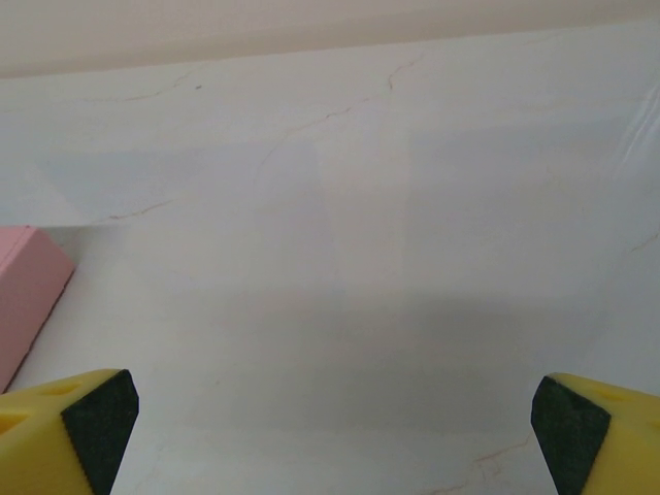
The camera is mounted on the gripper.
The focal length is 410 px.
Prompt: Lateral shift needed to align the end effector with the paper box @ [26, 299] (meters)?
Response: left 0.180 m

Prompt: How far is the paper box @ [26, 299] beyond where the jaws currently end, along the gripper axis (meters)?
Response: 0.126 m

